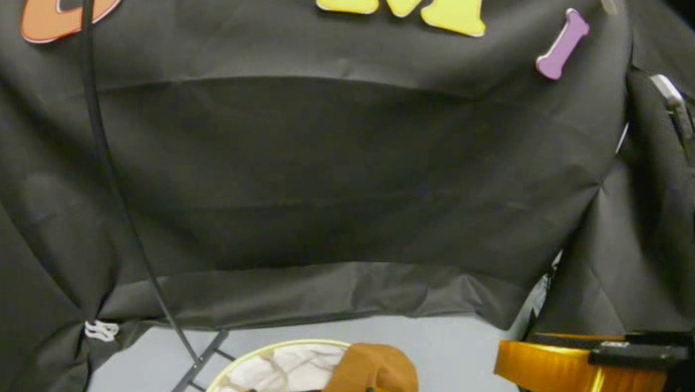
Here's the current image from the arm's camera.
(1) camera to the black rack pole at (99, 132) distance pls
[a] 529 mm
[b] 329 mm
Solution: b
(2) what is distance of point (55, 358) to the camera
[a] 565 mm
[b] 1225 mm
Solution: a
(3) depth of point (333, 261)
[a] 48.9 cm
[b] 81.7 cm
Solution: b
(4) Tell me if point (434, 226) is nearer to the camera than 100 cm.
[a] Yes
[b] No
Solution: a
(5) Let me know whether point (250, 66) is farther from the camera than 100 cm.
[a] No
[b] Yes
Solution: a
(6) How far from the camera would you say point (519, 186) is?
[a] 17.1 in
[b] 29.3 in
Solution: b
